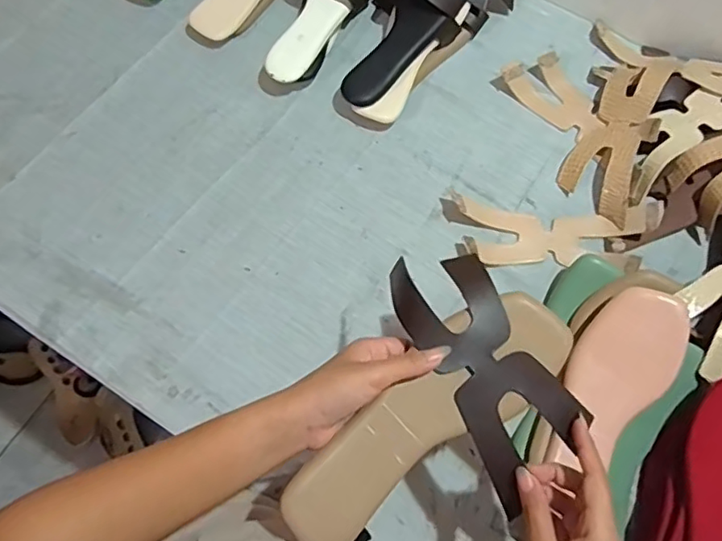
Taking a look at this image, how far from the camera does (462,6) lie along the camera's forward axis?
65.9 centimetres

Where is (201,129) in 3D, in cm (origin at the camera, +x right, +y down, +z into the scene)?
(-19.1, -17.0, 68.2)

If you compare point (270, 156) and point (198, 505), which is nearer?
point (198, 505)

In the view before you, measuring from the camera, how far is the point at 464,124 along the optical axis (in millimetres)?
683

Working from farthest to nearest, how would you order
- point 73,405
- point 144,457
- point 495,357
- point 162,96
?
point 73,405 > point 162,96 > point 495,357 > point 144,457

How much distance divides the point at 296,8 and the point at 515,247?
1.362ft

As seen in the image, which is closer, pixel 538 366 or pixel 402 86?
pixel 538 366

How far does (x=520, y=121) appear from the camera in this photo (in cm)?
68.2

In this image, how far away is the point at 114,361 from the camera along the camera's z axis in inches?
23.58

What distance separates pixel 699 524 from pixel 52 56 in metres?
0.835

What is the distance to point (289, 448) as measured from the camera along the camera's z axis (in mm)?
403

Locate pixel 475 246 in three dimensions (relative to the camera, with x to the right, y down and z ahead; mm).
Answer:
(120, -26, 608)

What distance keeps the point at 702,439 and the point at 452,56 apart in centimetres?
49.9

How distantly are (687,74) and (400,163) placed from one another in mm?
341

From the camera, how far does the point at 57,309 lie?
607 millimetres

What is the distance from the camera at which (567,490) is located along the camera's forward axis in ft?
1.396

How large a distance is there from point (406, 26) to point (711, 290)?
433 millimetres

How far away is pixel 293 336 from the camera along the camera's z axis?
60.5 cm

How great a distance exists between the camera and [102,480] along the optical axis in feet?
1.223

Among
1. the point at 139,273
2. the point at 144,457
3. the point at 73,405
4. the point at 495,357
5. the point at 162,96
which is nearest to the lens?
the point at 144,457

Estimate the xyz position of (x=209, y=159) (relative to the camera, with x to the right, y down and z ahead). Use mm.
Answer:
(-176, -131, 671)

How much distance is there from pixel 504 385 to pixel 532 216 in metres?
0.273

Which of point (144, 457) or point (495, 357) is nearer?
point (144, 457)
